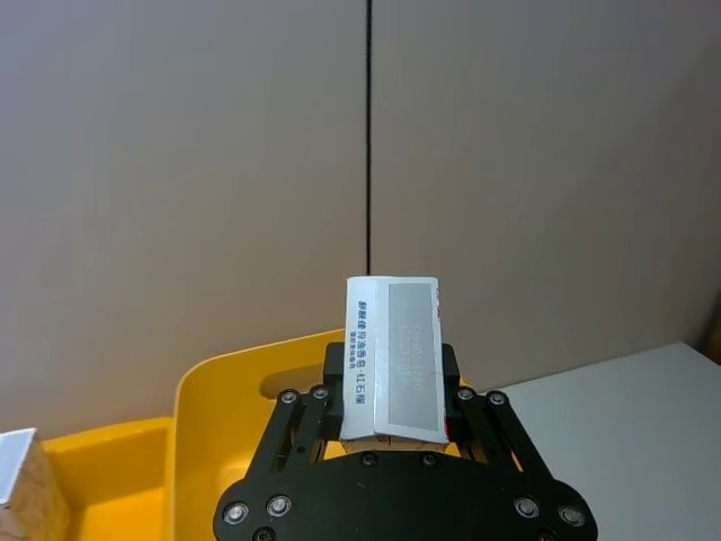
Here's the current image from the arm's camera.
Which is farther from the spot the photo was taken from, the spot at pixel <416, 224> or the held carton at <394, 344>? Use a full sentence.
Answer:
Of the spot at pixel <416, 224> and the held carton at <394, 344>, the one sitting further away is the spot at pixel <416, 224>.
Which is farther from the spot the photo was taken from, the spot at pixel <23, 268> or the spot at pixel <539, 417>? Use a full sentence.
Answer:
Of the spot at pixel <23, 268> and the spot at pixel <539, 417>, the one sitting further away is the spot at pixel <539, 417>.
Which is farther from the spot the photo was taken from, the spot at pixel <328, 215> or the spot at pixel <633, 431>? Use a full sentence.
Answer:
Of the spot at pixel <328, 215> and the spot at pixel <633, 431>, the one sitting further away is the spot at pixel <633, 431>.
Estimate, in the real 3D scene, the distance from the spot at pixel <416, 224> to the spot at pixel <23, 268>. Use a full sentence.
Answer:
The direct distance between the spot at pixel <416, 224> and the spot at pixel <23, 268> works out to 28.1cm.
